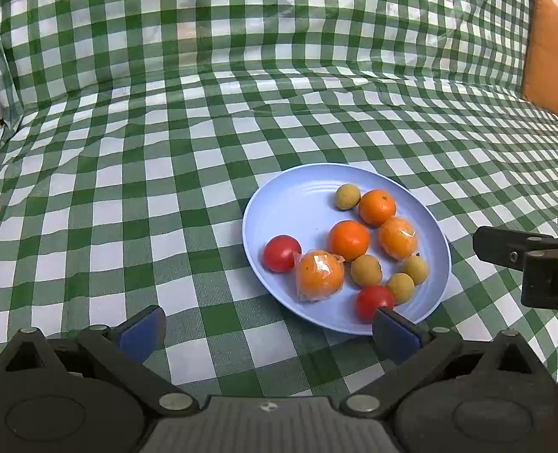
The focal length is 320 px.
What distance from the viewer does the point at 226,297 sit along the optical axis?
0.822 ft

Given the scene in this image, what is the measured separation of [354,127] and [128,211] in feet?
1.08

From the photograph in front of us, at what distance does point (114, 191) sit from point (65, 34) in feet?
1.12

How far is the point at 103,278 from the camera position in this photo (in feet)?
0.81

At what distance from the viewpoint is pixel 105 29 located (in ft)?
1.32

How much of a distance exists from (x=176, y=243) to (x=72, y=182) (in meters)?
0.17

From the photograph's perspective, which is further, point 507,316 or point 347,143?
point 347,143

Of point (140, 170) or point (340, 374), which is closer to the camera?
point (340, 374)

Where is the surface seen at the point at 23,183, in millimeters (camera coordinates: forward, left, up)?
(306, 323, 57)

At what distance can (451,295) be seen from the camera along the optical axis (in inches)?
10.72

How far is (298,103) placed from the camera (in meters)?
0.47

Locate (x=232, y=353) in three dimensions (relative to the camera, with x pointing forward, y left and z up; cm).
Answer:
(21.9, 3.4, -9.3)

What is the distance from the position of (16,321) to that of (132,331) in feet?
0.68

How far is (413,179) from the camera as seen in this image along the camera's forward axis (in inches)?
15.56

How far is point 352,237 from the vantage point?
0.27 m

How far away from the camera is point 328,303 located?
0.825 ft

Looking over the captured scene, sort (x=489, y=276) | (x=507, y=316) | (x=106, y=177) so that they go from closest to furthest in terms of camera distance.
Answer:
(x=507, y=316), (x=489, y=276), (x=106, y=177)

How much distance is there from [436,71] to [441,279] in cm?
63.6

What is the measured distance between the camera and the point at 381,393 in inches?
2.40

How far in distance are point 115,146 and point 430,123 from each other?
0.51 metres

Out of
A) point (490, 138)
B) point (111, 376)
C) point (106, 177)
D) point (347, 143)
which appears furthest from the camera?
point (490, 138)

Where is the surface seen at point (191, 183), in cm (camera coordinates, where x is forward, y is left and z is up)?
(34.4, 9.8, 4.9)

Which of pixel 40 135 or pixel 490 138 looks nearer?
pixel 40 135
